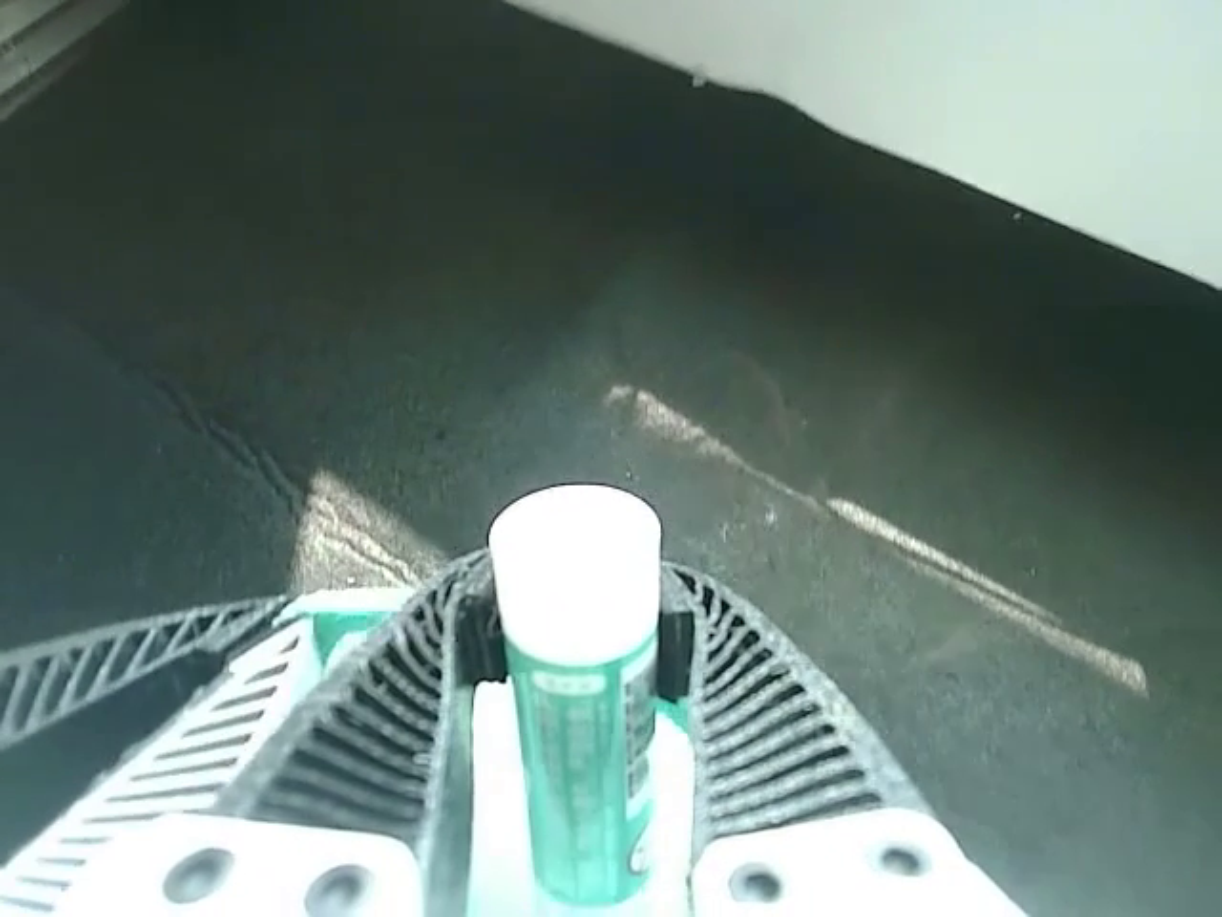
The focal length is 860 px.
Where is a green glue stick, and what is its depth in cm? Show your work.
Position in the image: (575, 545)
Opposite edges: (516, 700), (653, 700)
Apparent span = 653 - 516 = 137 px
True span ≈ 2.0 cm
Distance = focal length × true span / apparent span = 860 × 2.0 / 137 = 12.6 cm
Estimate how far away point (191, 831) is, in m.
0.078
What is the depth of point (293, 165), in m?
0.479
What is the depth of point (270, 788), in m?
0.088
